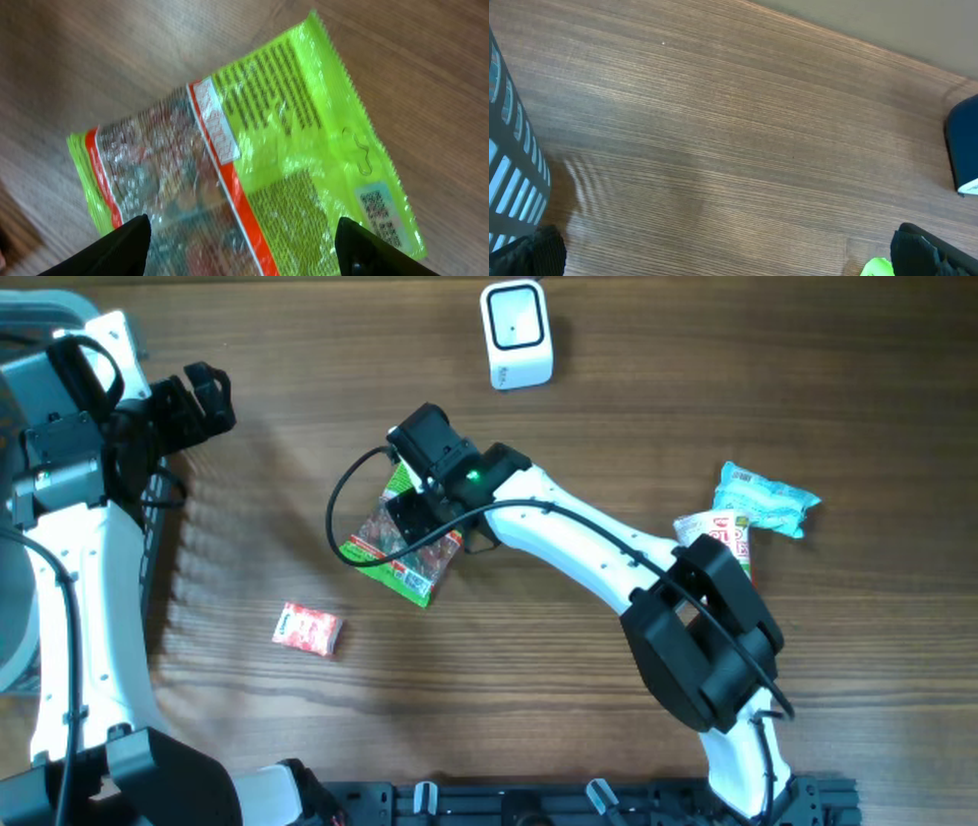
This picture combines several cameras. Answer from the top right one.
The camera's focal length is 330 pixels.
Operator: From where this photo was taken, how far away is the spot at pixel (902, 182)? A rough figure will do.
Robot: About 409mm.
Operator: Is the separation between the spot at pixel (672, 101) and the camera under 500mm? Write 1 for yes and 0 for no.
Robot: 1
Operator: How much distance separates the camera from the spot at pixel (505, 207)? A rough figure will do.
Robot: About 186mm.
